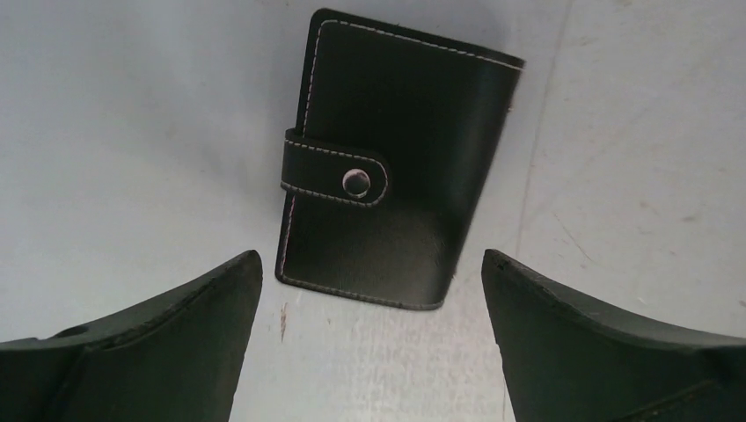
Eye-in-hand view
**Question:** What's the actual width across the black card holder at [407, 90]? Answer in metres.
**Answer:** 0.073 m.

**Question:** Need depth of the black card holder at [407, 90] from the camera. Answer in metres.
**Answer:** 0.122 m.

